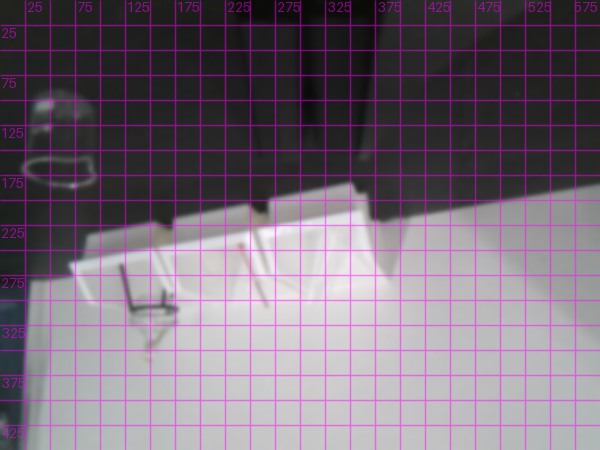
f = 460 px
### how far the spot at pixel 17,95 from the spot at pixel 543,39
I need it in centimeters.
approximately 45.9 cm

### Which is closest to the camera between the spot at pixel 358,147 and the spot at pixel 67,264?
the spot at pixel 358,147

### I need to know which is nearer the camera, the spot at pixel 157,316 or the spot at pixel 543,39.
the spot at pixel 543,39

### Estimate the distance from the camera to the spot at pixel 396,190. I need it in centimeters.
approximately 69.9 cm

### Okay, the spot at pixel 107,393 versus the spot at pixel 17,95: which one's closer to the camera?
the spot at pixel 17,95

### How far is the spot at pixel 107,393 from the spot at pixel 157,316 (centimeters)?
approximately 28.0 cm

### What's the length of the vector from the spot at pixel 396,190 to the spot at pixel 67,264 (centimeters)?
approximately 65.9 cm

